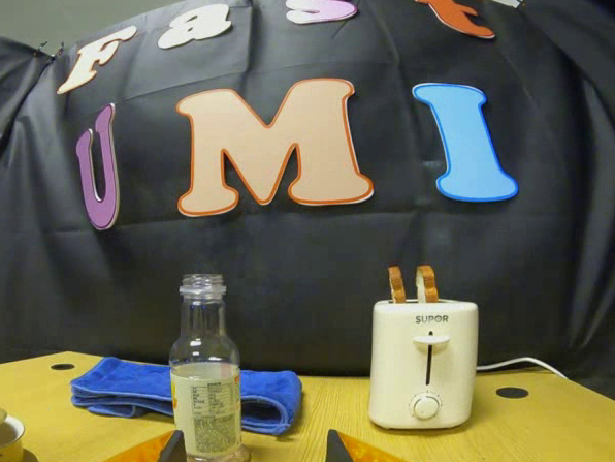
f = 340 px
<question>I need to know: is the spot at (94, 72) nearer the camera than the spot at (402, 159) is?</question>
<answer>nope</answer>
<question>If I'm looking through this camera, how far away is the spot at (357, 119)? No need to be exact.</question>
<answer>610 millimeters</answer>
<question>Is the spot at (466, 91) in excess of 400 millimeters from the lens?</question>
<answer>yep</answer>
